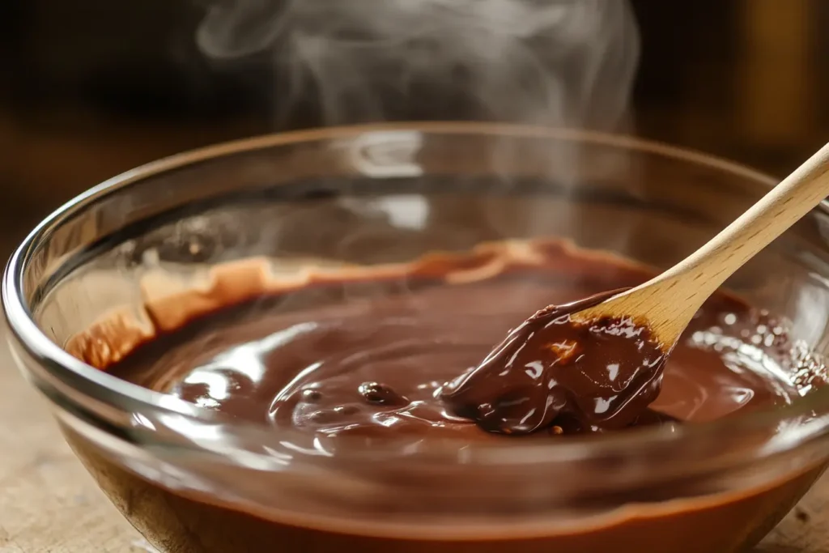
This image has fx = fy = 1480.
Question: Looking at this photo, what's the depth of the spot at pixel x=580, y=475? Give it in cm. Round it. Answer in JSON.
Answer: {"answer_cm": 27}

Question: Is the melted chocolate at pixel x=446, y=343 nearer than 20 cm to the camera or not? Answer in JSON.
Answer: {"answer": false}

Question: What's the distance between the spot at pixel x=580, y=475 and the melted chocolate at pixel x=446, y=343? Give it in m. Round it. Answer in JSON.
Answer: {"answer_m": 0.12}

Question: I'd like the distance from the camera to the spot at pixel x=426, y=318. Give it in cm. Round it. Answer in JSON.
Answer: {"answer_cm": 41}

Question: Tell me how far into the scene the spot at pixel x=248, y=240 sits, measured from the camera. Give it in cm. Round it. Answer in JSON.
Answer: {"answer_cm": 45}

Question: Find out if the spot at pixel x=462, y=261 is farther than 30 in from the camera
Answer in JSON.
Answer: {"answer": false}

